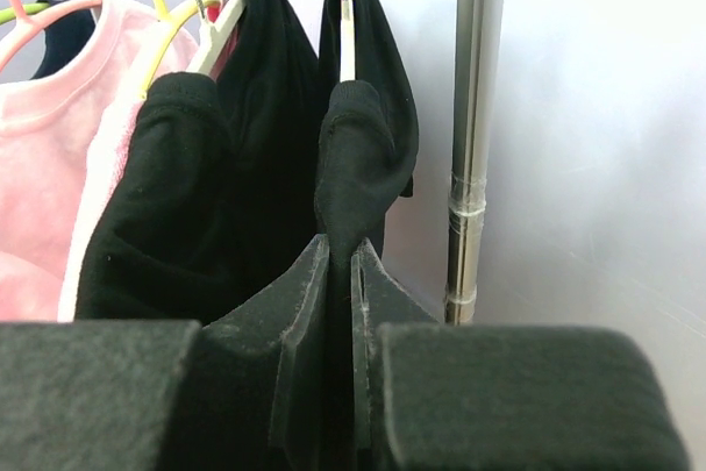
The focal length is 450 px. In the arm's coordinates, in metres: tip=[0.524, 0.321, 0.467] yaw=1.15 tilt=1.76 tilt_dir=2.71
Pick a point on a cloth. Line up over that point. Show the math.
Cloth: at (45, 119)
Going straight down, the gripper lands at: (342, 248)
Gap right in the picture ≈ -0.174 m
Gap up in the picture ≈ 0.119 m
Picture right, in the arm's axes = (cos(yaw), sin(yaw)) = (cos(1.15), sin(1.15)) = (0.408, 0.913)
Picture up, in the arm's axes = (-sin(yaw), cos(yaw)) = (-0.913, 0.408)
Move = gap right × picture right + gap up × picture up = -0.174 × (0.408, 0.913) + 0.119 × (-0.913, 0.408) = (-0.180, -0.110) m
Goal = tip + move = (0.524, 0.321) + (-0.180, -0.110) = (0.344, 0.211) m
Distance to move = √((-0.180)² + (-0.110)²) = 0.211 m
Lined up to begin with (within 0.02 m)? 0.211 ≥ 0.02, so no
